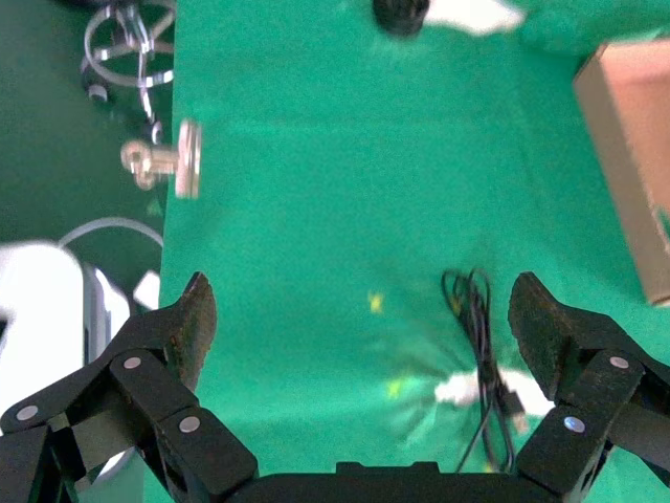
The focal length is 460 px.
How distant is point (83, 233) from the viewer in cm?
56.4

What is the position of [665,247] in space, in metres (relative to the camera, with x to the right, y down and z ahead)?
(0.263, -0.003, 0.363)

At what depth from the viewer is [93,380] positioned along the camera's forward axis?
0.095 m

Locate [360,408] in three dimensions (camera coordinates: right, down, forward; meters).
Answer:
(0.019, 0.118, 0.343)

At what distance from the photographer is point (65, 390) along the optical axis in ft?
0.302

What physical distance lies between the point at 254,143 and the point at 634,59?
372 millimetres

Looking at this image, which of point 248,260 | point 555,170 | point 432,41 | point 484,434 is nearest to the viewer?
point 484,434

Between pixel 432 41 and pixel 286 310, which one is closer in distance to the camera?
pixel 286 310

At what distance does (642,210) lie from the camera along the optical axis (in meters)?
0.386

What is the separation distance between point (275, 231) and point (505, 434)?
0.792 ft

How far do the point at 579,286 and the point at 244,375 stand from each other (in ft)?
0.948

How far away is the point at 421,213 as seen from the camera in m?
0.405

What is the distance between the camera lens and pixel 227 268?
37.5 centimetres

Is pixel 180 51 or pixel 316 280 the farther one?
pixel 180 51

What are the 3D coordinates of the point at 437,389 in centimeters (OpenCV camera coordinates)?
(7.9, 10.6, 35.2)

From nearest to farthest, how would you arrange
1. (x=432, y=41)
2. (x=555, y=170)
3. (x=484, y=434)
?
(x=484, y=434)
(x=555, y=170)
(x=432, y=41)

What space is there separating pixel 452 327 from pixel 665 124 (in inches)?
12.38

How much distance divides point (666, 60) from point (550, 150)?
149 mm

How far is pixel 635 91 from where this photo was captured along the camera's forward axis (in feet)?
1.542

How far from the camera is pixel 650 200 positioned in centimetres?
37.6

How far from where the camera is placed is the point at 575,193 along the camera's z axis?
1.391ft

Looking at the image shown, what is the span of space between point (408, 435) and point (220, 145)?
0.964 ft

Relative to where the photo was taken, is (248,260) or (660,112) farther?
(660,112)
